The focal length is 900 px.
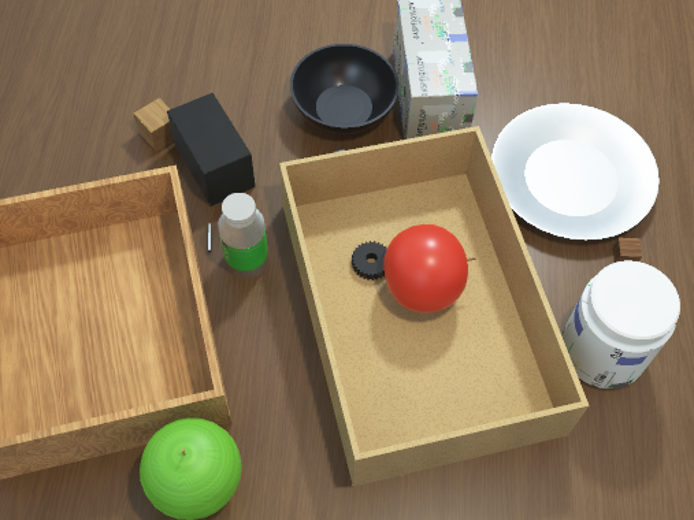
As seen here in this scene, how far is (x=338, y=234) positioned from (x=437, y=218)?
103 mm

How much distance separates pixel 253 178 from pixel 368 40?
0.240 m

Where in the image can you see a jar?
[620,323]

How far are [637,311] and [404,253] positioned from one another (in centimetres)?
20.6

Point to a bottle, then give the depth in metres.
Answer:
(242,236), 0.819 metres

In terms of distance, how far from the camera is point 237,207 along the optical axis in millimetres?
809

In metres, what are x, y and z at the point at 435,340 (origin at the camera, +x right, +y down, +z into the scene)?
(0.084, 0.076, 0.848)

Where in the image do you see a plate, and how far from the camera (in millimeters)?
(575, 171), 948 millimeters

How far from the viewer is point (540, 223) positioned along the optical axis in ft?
2.946

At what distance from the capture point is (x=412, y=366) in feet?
2.737

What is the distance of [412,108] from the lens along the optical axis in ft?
2.985

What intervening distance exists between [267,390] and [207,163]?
230 mm

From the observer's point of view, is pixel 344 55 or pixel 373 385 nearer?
pixel 373 385

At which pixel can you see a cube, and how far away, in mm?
[627,249], 881 mm

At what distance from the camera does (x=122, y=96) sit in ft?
3.258

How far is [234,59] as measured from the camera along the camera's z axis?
1.023 m

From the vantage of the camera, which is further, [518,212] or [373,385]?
[518,212]

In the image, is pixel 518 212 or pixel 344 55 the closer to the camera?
pixel 518 212

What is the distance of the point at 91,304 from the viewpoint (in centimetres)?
86.1

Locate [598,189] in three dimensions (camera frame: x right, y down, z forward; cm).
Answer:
(26.3, -7.3, 93.7)

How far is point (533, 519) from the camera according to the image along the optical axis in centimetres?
76.7
